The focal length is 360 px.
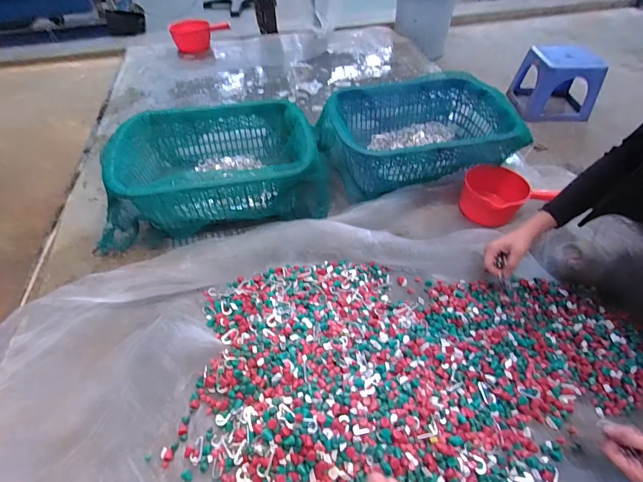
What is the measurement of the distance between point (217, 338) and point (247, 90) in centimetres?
107.2

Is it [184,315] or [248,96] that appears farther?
[248,96]

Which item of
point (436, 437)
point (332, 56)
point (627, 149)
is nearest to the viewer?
point (436, 437)

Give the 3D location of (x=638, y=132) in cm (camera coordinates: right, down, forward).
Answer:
(54.2, -18.5, 60.7)

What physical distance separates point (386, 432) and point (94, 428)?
462 mm

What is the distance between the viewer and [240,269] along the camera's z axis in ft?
2.553

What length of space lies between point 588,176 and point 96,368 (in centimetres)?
96.0

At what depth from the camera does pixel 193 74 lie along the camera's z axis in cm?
149.2

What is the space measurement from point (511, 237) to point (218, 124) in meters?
0.798

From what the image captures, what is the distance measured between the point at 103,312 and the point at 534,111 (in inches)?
64.18

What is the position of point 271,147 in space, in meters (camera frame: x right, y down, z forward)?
(-0.150, -0.280, 1.064)

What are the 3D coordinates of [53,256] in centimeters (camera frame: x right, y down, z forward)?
(-63.1, 3.6, 83.9)

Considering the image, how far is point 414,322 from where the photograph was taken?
0.678 m

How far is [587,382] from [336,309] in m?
0.452

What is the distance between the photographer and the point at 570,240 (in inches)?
29.40

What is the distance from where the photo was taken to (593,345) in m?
0.642

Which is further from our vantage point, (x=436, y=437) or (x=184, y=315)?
(x=184, y=315)

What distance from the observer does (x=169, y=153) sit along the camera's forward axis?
101.4cm

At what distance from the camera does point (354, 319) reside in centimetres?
66.8

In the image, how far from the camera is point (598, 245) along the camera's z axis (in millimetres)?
701

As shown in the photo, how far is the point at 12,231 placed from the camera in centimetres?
108.0

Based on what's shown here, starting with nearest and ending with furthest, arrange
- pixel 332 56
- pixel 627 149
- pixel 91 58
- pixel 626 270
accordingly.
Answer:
pixel 627 149
pixel 626 270
pixel 332 56
pixel 91 58

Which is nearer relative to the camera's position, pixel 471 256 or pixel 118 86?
pixel 471 256
